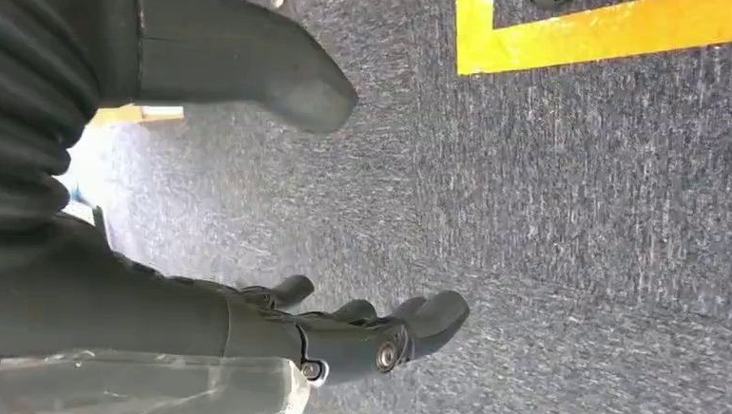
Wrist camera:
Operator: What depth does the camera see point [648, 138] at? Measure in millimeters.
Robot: Somewhere near 495 mm.
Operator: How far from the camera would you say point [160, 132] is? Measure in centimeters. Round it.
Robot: It's roughly 152 cm from the lens.
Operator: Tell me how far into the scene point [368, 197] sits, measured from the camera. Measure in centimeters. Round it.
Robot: Looks like 85 cm.
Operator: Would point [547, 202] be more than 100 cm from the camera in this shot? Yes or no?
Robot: No.
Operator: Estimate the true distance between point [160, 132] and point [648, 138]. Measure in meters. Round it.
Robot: ~1.53 m
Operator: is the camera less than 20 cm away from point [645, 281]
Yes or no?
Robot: No.
